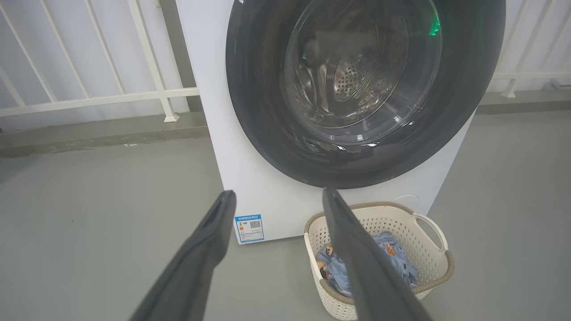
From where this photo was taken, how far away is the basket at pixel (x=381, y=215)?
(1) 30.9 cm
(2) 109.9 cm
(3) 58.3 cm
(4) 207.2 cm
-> (3)
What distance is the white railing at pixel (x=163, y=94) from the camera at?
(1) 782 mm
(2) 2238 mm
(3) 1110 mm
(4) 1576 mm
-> (3)
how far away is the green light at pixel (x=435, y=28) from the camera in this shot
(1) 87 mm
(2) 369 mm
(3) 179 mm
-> (2)
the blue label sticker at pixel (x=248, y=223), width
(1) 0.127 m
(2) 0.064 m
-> (2)
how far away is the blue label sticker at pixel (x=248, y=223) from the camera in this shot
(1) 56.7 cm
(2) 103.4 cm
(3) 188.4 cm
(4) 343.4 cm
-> (1)
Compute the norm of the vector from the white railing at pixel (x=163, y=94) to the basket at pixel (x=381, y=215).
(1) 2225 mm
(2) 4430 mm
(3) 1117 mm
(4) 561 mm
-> (3)
